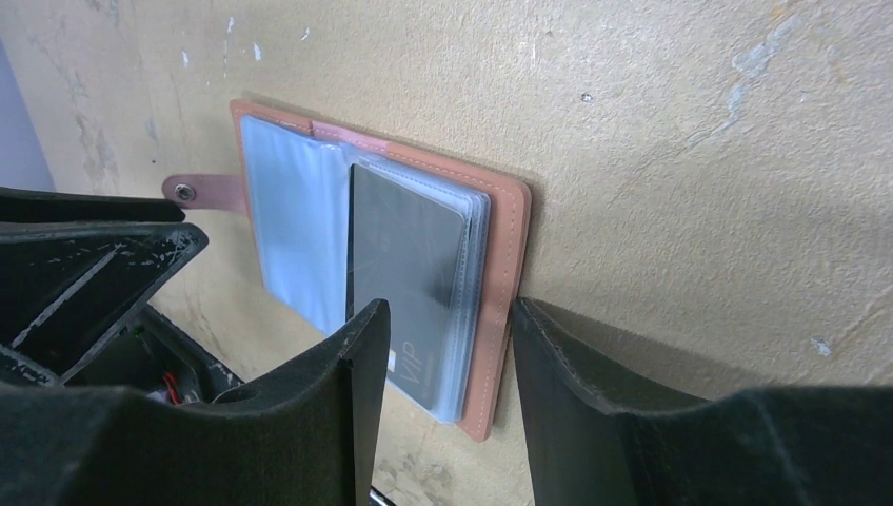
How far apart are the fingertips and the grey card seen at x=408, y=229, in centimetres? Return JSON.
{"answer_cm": 3.1}

